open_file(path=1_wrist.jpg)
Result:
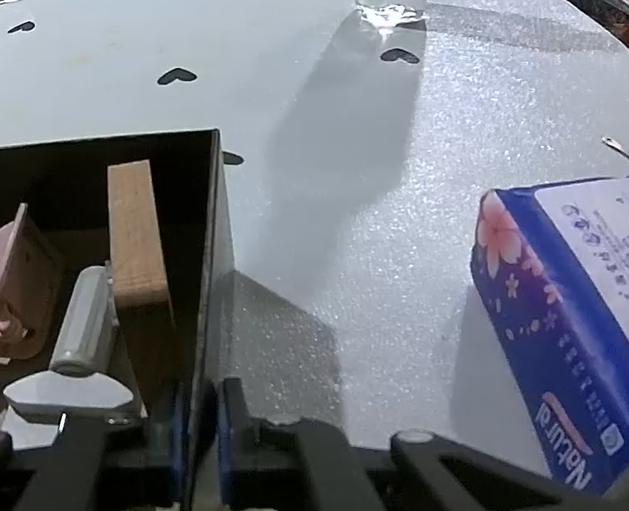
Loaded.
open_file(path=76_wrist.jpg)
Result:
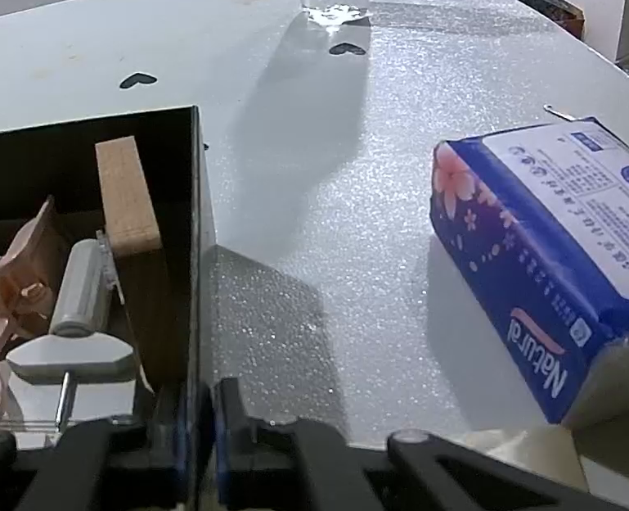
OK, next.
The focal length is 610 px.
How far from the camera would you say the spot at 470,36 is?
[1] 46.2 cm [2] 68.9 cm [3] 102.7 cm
1
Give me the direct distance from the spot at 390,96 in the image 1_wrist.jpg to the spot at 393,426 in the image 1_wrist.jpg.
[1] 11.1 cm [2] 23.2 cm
2
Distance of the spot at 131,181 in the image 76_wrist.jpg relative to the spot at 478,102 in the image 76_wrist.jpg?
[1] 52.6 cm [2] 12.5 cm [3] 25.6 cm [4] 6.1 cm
3
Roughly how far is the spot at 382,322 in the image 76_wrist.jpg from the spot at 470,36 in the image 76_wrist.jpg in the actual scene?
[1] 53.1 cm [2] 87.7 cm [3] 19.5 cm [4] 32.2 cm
4
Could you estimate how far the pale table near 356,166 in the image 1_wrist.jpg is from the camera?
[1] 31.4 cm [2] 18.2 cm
1
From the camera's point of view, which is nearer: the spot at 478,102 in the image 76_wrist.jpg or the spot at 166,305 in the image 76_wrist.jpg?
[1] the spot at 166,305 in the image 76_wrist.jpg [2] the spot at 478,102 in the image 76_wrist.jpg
1
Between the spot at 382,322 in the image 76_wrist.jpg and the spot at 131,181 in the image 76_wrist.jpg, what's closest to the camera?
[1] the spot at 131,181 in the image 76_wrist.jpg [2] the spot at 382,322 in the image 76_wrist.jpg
1
